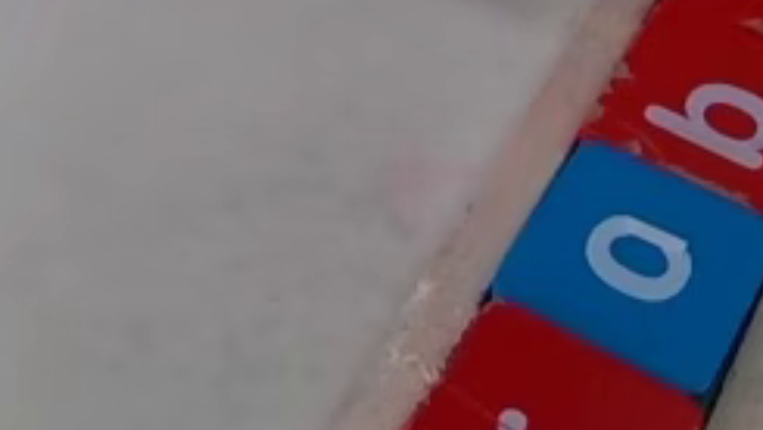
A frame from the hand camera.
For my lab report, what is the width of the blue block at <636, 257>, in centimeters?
Approximately 3.2 centimeters
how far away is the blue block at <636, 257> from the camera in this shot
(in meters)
Approximately 0.173 meters
